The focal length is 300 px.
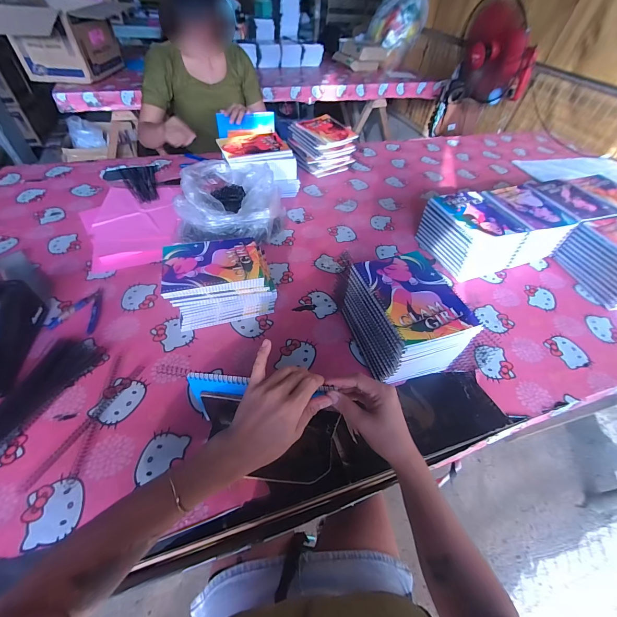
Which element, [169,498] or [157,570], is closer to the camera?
[169,498]

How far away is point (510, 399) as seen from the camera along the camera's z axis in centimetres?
58.3

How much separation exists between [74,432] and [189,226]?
521 millimetres

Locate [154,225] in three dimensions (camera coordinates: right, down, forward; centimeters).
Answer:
(-44.4, -23.9, 86.7)

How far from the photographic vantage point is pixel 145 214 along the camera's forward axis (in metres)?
0.897

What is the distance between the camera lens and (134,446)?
0.482m

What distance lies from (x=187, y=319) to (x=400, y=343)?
42.0 centimetres

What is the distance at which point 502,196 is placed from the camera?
84.7 centimetres

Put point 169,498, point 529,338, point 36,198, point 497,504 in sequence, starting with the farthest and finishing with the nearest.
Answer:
point 497,504 → point 36,198 → point 529,338 → point 169,498

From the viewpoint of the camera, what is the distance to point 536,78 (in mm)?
1708

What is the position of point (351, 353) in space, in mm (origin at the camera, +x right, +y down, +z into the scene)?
(89, 93, 621)

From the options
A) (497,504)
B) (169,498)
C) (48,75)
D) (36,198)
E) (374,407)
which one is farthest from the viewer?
(48,75)

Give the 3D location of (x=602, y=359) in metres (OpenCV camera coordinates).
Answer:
(0.651, 0.113, 0.667)

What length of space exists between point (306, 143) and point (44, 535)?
1.232 meters

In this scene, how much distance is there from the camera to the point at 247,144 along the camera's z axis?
3.122ft

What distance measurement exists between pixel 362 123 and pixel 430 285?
2.333m

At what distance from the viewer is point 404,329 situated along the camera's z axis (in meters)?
0.480

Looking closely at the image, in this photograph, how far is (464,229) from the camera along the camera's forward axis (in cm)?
72.8

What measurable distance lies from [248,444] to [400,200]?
3.208ft

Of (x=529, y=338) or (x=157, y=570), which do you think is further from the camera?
(x=529, y=338)

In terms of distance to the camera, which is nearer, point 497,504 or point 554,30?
point 497,504

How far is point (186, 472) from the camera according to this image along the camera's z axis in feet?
1.062

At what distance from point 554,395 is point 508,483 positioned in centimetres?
105.1
